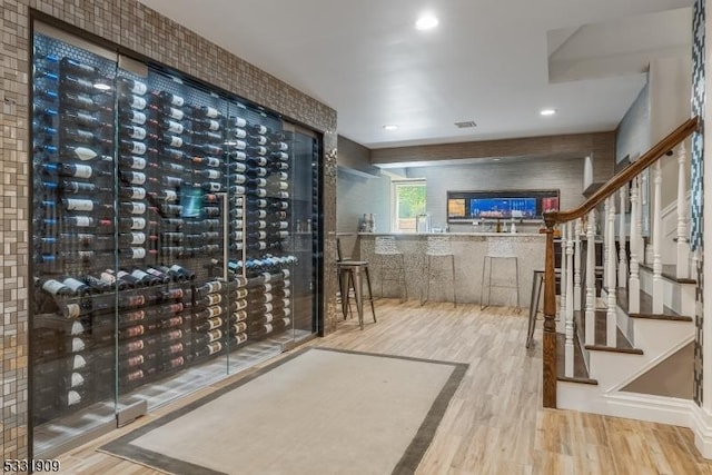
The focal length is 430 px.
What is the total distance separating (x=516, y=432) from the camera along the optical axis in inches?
93.5

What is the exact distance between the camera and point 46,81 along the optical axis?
7.19 feet

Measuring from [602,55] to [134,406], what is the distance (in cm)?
470

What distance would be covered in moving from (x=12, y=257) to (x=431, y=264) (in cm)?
561

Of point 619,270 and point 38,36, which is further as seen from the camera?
point 619,270

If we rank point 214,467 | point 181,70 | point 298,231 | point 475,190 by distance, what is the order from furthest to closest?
point 475,190
point 298,231
point 181,70
point 214,467

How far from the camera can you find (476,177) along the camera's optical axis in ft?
26.9

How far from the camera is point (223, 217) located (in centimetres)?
336

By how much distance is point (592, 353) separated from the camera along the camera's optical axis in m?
2.62

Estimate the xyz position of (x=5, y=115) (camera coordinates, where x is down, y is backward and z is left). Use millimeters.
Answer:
(-544, -1890, 1559)

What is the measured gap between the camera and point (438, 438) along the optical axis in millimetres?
2305

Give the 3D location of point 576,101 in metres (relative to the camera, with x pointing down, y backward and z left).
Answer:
(-1.47, -4.59, -2.38)

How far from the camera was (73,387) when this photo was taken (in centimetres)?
240

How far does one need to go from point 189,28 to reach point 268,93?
0.95 meters

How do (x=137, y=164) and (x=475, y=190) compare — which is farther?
(x=475, y=190)

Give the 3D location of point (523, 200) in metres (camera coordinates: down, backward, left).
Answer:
(-0.67, -7.80, -3.07)

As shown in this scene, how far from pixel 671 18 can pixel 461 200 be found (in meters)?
4.79

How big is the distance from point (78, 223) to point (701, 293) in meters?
3.41

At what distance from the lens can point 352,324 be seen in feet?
16.9

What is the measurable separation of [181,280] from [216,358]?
0.74m

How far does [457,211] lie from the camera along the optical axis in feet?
27.4

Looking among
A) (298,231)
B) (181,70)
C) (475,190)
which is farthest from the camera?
(475,190)

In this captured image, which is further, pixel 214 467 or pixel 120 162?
pixel 120 162
